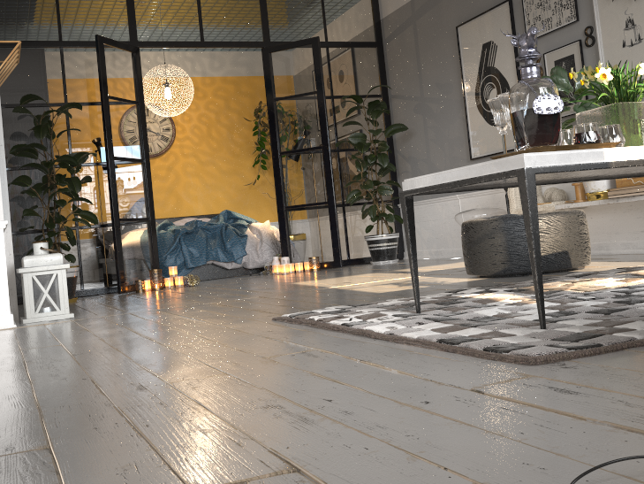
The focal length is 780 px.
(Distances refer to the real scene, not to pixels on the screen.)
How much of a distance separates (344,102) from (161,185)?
3364 millimetres

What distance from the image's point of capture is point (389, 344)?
7.55 feet

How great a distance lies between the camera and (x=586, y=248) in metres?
4.44

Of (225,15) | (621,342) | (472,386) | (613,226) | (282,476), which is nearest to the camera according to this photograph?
(282,476)

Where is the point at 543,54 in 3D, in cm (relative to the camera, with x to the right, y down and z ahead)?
(173, -146, 605)

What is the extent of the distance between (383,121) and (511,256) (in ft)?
14.2

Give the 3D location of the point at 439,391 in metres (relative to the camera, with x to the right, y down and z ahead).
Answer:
(0.24, 0.30, 1.60)

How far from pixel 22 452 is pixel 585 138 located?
176 centimetres

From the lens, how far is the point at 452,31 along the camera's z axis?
7.21 m

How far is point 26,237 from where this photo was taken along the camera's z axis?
701cm

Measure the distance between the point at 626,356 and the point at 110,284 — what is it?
20.1ft

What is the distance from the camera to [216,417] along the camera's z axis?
1.55 meters

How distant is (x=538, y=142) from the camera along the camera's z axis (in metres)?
2.32

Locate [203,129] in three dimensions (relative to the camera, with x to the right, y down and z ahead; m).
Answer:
(-1.59, -1.50, 10.39)

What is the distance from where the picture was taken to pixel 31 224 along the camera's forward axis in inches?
277

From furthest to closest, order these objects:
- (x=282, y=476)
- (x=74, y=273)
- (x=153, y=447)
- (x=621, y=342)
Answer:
(x=74, y=273)
(x=621, y=342)
(x=153, y=447)
(x=282, y=476)

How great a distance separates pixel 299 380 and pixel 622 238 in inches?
169

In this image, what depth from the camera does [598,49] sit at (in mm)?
5556

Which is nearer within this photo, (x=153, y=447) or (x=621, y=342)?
(x=153, y=447)

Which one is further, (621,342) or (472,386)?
(621,342)

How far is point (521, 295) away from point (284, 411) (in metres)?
1.79

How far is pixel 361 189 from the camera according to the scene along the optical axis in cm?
832

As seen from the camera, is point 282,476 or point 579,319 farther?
point 579,319
